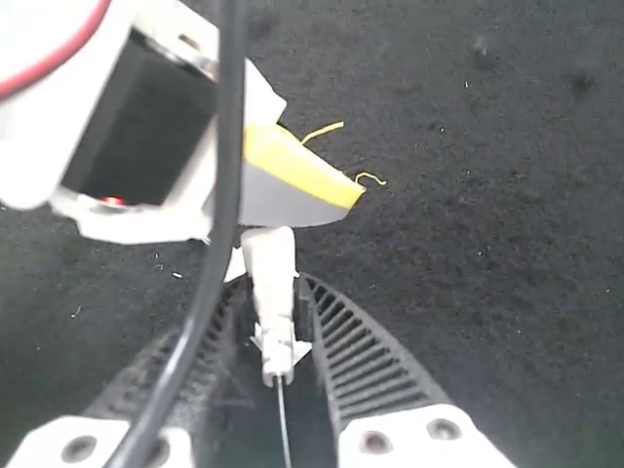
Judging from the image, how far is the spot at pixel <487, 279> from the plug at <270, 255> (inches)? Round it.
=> Approx. 5 inches
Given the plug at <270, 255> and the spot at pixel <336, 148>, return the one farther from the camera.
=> The spot at pixel <336, 148>
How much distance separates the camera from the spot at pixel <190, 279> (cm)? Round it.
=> Approx. 20 centimetres
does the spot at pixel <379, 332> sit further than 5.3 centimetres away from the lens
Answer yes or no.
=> Yes
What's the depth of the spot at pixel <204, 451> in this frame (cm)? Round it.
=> Approx. 8 centimetres
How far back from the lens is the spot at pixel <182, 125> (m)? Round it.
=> Approx. 0.09 metres
